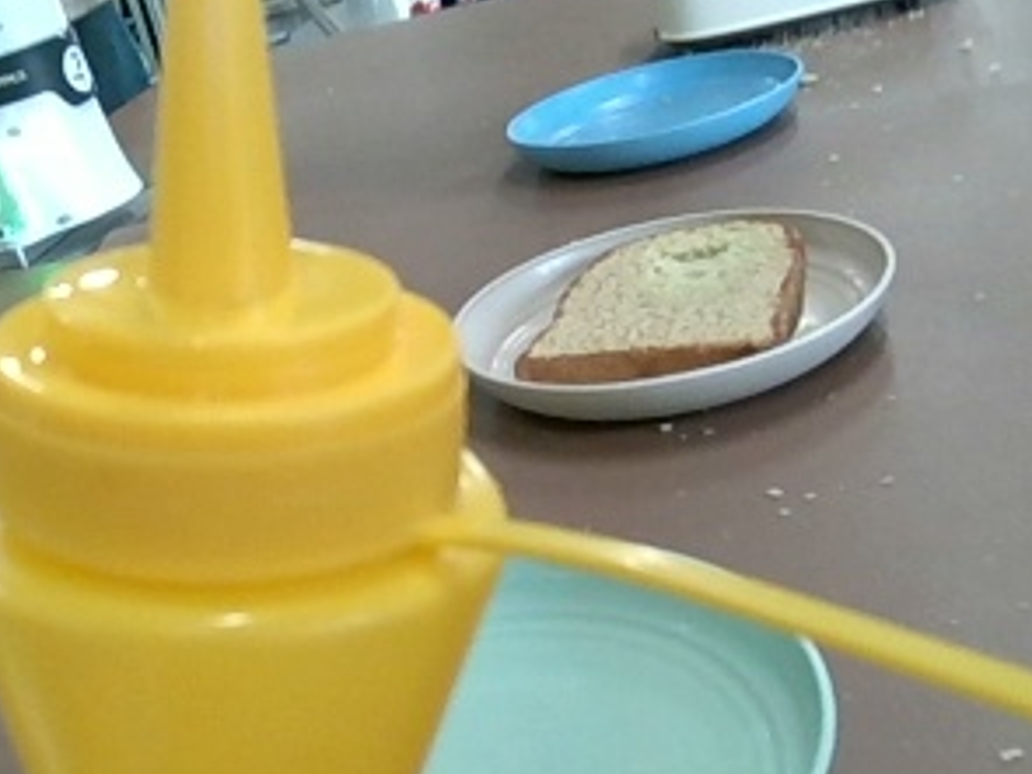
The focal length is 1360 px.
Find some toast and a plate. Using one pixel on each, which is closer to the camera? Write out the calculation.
Toast: pixel (690, 299), depth ≈ 60.6 cm
Plate: pixel (634, 740), depth ≈ 38.5 cm
Compare the depths: 38.5 < 60.6
Closer to the camera: plate
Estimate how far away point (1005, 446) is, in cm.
47.6
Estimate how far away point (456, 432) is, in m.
0.106
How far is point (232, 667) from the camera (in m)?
0.100
